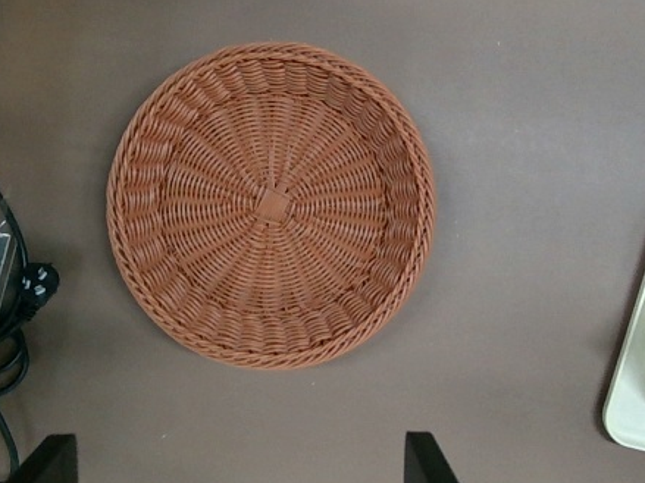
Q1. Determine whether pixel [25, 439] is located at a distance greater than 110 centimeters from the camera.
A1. No.

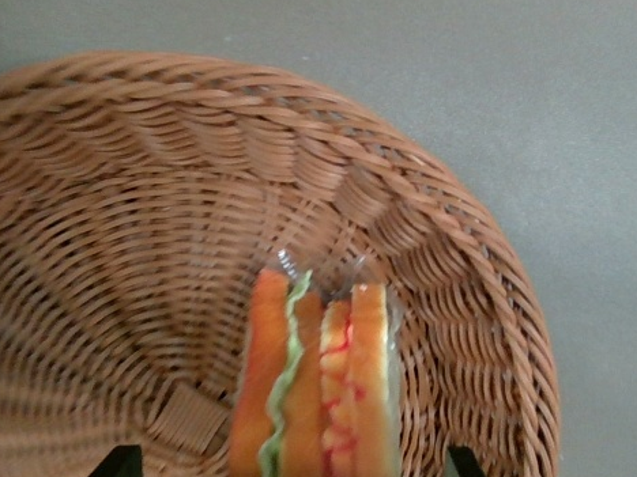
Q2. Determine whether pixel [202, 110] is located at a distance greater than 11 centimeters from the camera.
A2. Yes.

